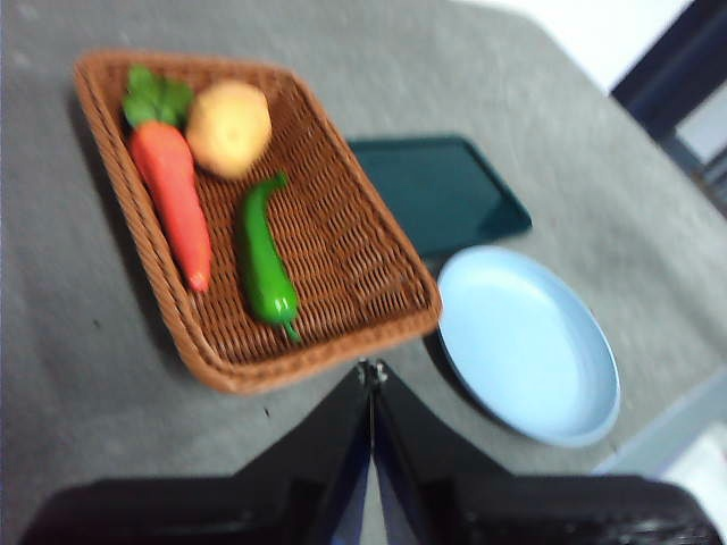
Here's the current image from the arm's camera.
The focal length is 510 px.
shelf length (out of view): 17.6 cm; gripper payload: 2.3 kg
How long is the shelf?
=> 17.6 cm
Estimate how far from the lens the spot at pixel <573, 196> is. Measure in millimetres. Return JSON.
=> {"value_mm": 709}
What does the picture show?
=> A brown woven basket holding toy-like produce sits on a grey surface beside a dark green tray and a light blue plate, with a dark gripper in the foreground.
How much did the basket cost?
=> Can't tell from the photo.
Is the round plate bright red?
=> No, it's light blue.
